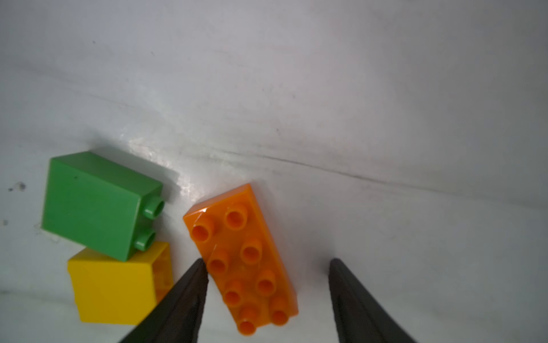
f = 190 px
If I tell someone standing where the camera is to look right of the green brick @ (98, 204) to find the long orange brick @ (239, 258), is that correct advice? yes
A caption banner slides in from one edge of the photo. From which edge, bottom or top, must it come to cover the yellow brick @ (116, 285) before the green brick @ (98, 204)? bottom
If the image were flipped horizontally, which would be further left, the green brick @ (98, 204) or the long orange brick @ (239, 258)? the long orange brick
Imagine arms parked at each side of the frame. Which arm, right or left, would need to stretch more to reach the yellow brick @ (116, 285)? right
To slip past the yellow brick @ (116, 285) without contact, should the gripper travel along the left or right part of the frame? right
